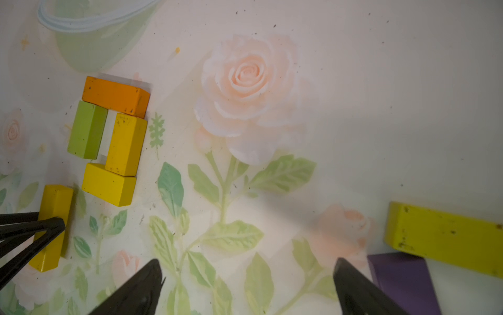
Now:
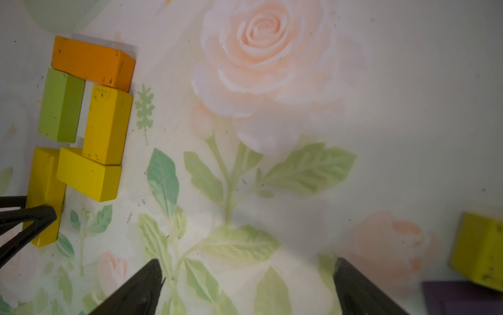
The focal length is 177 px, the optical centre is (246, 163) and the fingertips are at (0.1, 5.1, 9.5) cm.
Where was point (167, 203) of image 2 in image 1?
[174, 206]
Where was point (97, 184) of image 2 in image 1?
[117, 191]
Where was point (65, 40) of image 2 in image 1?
[95, 80]
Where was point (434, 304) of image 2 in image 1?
[373, 269]
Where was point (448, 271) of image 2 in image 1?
[383, 245]
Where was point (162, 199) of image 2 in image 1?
[170, 203]
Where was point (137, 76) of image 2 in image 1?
[151, 106]
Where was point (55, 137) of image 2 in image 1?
[82, 155]
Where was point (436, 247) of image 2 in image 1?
[374, 228]
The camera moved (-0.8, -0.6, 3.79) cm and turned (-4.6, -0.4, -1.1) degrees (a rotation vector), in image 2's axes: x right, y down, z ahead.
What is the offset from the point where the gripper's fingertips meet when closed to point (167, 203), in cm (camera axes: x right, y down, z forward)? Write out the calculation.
In image 1: (174, 206)
Lens distortion: small, but non-square pixels can throw off triangulation
Estimated depth ≈ 14.8 cm
Right of the camera ≈ -6.6 cm
Down from the camera ≈ 3.1 cm
Offset = (right, down, depth) - fingertips = (-6.6, 3.1, 14.8) - (0.1, 5.1, 9.5) = (-6.7, -2.0, 5.3) cm
Between the fingers? no
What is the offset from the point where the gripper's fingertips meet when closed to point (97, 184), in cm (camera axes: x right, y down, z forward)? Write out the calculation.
In image 1: (117, 191)
Lens distortion: small
Corrected for the turn = (117, 191) rotated by (4.6, 0.4, 1.1) degrees = (120, 174)
Shift in x = 120 - 97 = 23 px
Pixels from centre = 120 - 246 = -126 px
Depth = (focal length × move right - pixels from centre × move ahead) / shift = (177 × (-0.8) - (-126) × 3.79) / 23 = (-141.6 - (-477.54)) / 23 = 335.94 / 23 = 14.6 cm
Right of the camera ≈ -12.4 cm
Down from the camera ≈ 1.6 cm
Offset = (right, down, depth) - fingertips = (-12.4, 1.6, 14.6) - (0.1, 5.1, 9.5) = (-12.5, -3.5, 5.1) cm
Between the fingers? no
